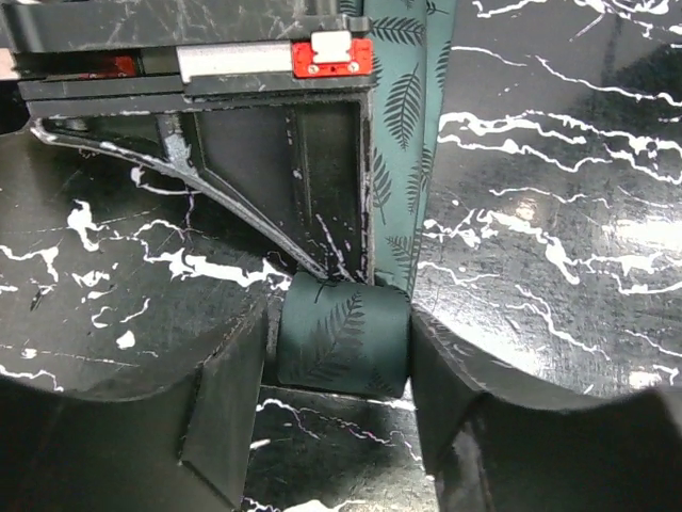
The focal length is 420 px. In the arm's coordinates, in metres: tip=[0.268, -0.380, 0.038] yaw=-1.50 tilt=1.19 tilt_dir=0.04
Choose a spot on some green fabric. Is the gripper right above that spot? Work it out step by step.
Green fabric: at (344, 331)
Spot straight below the gripper: (333, 325)
Gap right in the image ≈ 0.001 m
Gap up in the image ≈ -0.008 m
Image right, in the arm's axes = (cos(yaw), sin(yaw)) = (cos(-1.50), sin(-1.50)) = (0.071, -0.997)
Image up, in the arm's axes = (-sin(yaw), cos(yaw)) = (0.997, 0.071)
Move = gap right · image right + gap up · image up = 0.001 · (0.071, -0.997) + (-0.008) · (0.997, 0.071) = (-0.008, -0.002) m
New position = tip + move = (0.268, -0.380) + (-0.008, -0.002) = (0.260, -0.382) m
Length of the move = √((-0.008)² + (-0.002)²) = 0.008 m
Lined up (within 0.02 m)? 0.008 < 0.02, so yes
